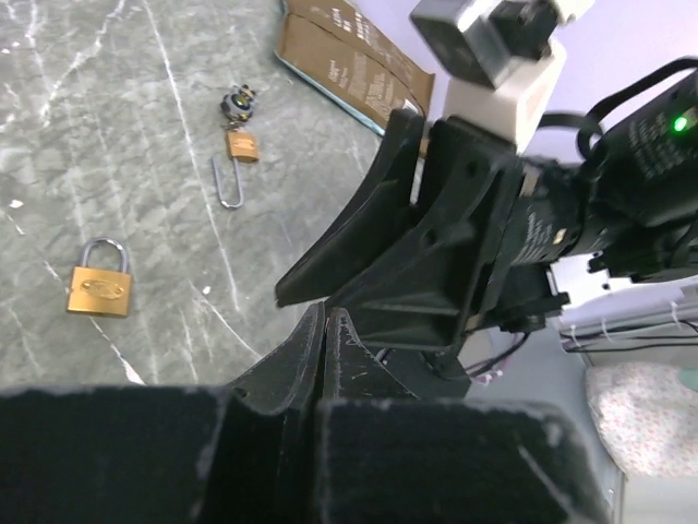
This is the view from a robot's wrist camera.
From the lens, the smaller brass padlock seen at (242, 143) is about 16.5 inches away.
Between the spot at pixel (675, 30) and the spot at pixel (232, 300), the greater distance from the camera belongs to the spot at pixel (675, 30).
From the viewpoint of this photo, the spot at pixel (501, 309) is 19.4 inches away.
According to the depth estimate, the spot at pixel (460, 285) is 8.1 inches from the camera.
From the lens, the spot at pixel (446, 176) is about 8.3 inches away.
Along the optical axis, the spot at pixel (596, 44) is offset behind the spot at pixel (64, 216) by 11.3 inches.
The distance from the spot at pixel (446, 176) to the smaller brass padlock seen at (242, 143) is 10.6 inches.
